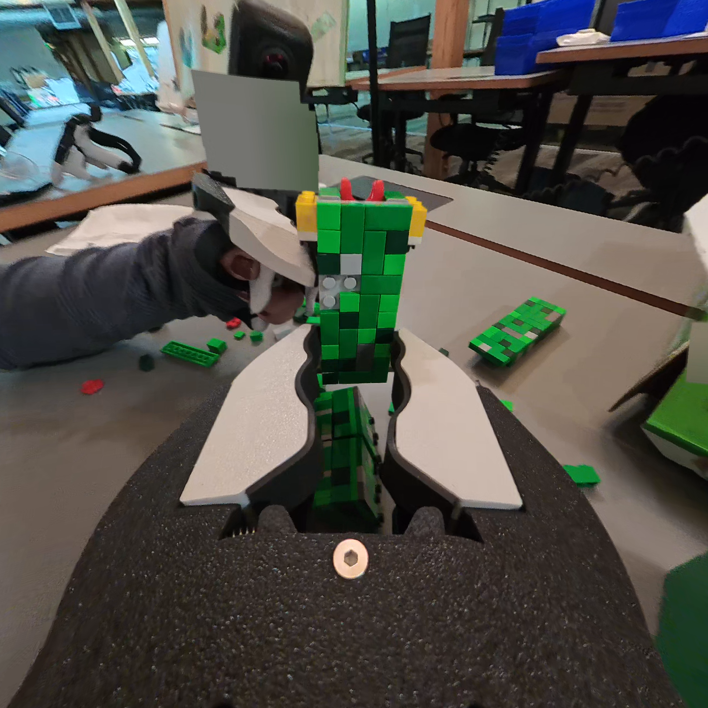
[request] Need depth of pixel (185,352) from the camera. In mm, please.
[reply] 291mm.
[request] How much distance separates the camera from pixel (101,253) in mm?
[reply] 263mm.
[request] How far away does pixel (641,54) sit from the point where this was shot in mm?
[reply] 989mm.
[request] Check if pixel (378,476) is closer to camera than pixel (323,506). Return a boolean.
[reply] False
